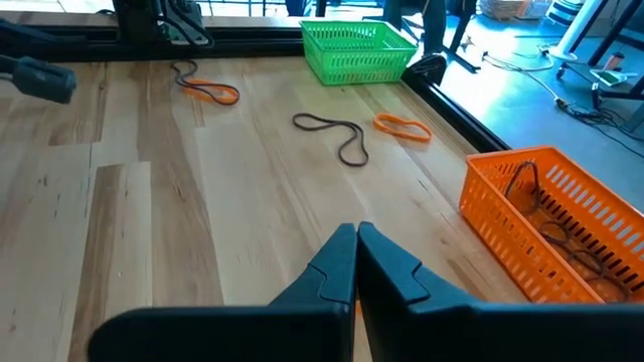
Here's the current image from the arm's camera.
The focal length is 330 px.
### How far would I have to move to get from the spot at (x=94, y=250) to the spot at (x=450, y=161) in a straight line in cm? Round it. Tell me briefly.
35 cm

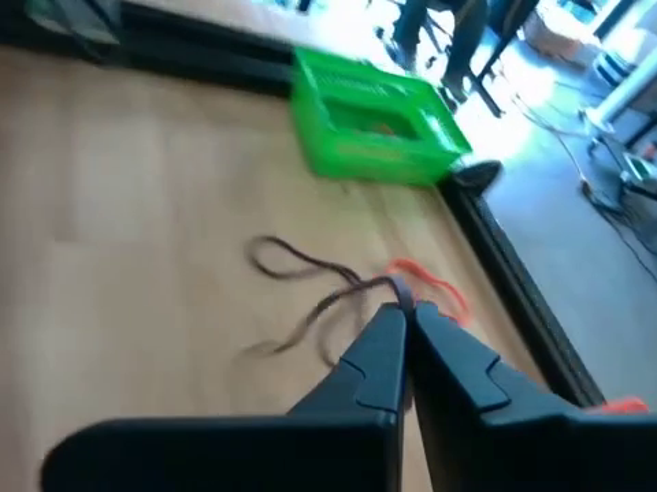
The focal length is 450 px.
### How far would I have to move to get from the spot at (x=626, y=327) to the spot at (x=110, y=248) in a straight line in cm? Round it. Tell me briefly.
227 cm

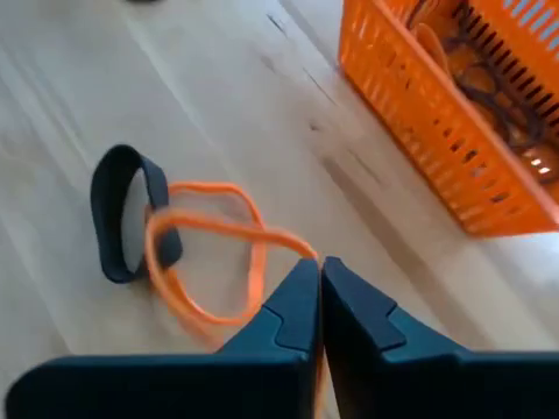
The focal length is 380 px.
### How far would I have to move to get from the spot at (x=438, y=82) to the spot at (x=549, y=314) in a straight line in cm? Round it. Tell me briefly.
13 cm

